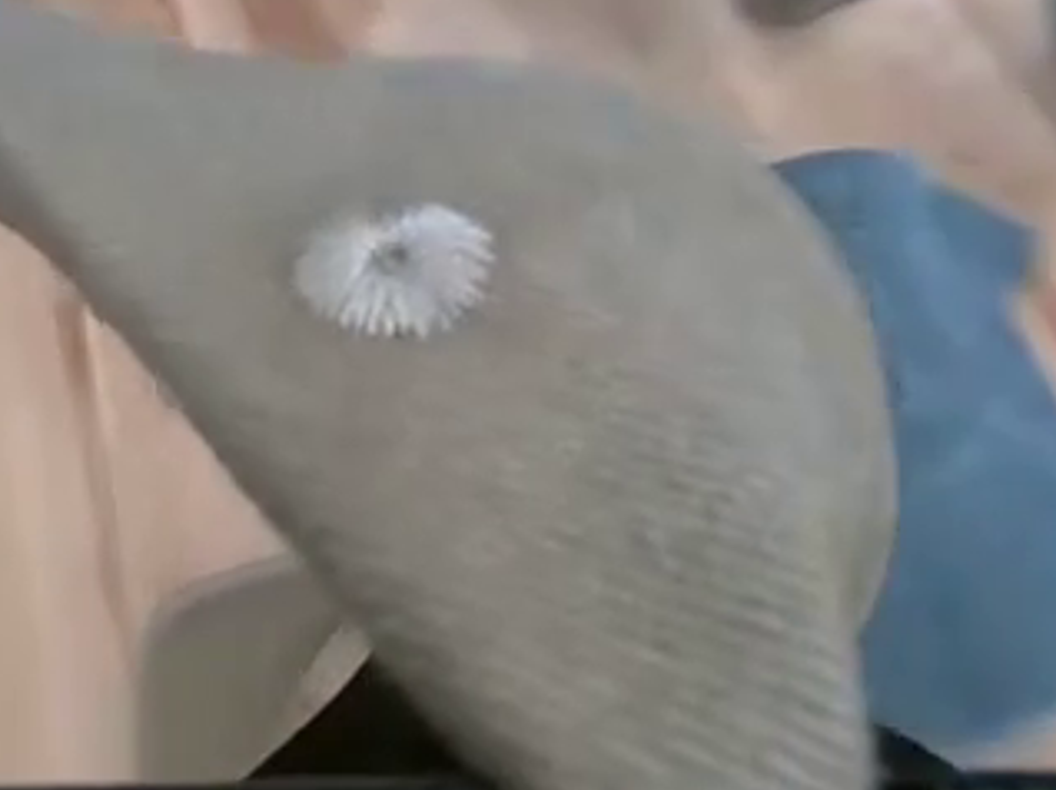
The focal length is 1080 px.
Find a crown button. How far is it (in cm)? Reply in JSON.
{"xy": [396, 270], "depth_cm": 7.1}
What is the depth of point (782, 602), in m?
0.06
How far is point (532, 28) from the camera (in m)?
0.49
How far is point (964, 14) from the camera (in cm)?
42.2
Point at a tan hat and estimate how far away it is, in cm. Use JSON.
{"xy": [523, 403], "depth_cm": 6.7}
